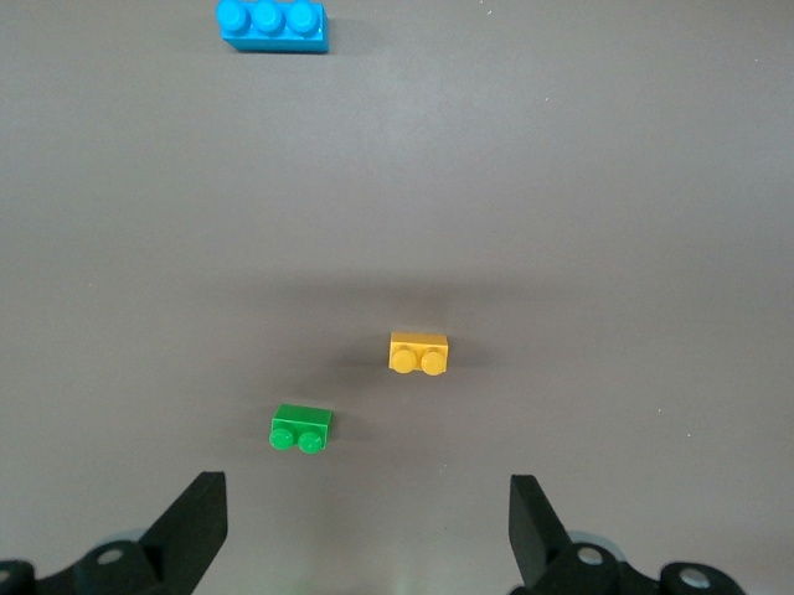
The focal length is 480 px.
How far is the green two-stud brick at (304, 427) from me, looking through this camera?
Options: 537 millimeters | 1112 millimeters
537 millimeters
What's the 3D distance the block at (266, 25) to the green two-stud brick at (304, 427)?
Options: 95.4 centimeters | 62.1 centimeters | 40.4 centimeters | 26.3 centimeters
40.4 centimeters
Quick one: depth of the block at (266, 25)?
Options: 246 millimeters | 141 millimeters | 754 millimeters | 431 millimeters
431 millimeters
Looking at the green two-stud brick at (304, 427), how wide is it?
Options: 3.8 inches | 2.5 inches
2.5 inches
